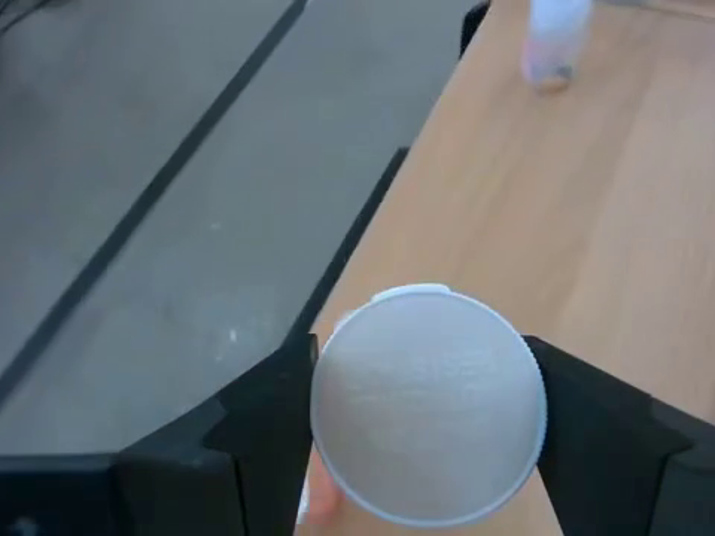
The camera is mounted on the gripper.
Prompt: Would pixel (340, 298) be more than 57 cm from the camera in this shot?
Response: No.

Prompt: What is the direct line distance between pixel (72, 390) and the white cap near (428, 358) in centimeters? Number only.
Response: 156.7

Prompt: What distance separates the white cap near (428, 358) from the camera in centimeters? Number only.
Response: 8.7

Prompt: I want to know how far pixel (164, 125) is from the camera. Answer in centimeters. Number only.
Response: 174.5

